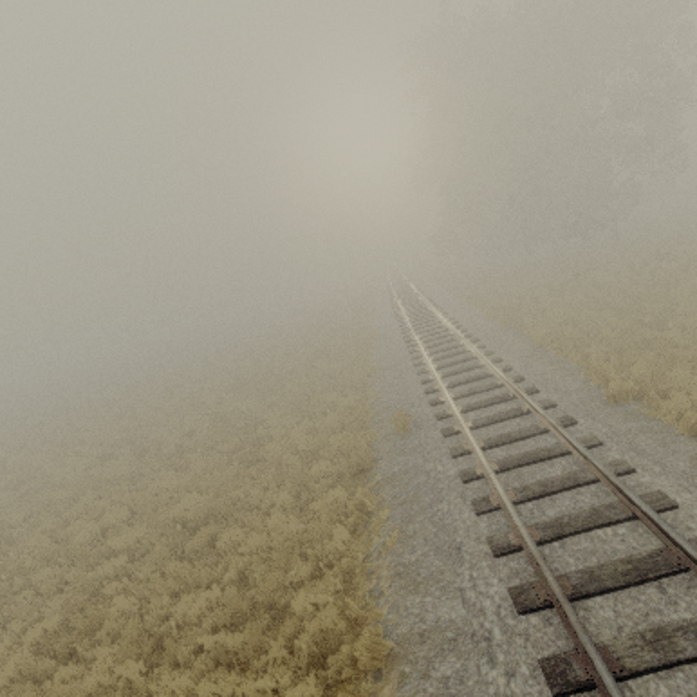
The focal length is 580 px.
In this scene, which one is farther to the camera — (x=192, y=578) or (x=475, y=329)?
(x=475, y=329)

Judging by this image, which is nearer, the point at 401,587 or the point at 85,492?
the point at 401,587

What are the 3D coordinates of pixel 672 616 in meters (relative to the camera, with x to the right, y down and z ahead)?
(3.27, 2.71, 5.47)

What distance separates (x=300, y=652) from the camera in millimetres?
7295

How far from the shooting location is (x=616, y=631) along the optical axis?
552cm

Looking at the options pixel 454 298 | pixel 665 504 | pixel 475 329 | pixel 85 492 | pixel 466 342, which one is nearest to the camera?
pixel 665 504

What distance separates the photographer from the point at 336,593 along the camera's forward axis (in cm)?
878

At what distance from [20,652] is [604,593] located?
8.80 meters

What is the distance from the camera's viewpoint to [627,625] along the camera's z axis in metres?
5.54

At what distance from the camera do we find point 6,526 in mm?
16691

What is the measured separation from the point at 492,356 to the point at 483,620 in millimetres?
12115

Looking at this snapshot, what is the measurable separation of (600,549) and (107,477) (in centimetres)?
1576

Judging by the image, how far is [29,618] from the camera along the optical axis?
10.7 m

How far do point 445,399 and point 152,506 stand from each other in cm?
787

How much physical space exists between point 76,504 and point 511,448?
11.9 metres

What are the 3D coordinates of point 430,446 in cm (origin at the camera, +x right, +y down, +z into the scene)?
(177, 211, 1208)

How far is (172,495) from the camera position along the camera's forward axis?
15220 mm

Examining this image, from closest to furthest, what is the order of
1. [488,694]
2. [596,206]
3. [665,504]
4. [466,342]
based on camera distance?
1. [488,694]
2. [665,504]
3. [466,342]
4. [596,206]

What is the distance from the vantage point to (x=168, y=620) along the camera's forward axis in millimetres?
9497

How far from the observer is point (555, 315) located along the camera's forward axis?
21894 millimetres

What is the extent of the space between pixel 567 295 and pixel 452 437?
16.1 meters

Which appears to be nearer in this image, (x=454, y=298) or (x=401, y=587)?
(x=401, y=587)

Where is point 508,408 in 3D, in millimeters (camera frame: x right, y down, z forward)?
(3626, 1389, 12777)
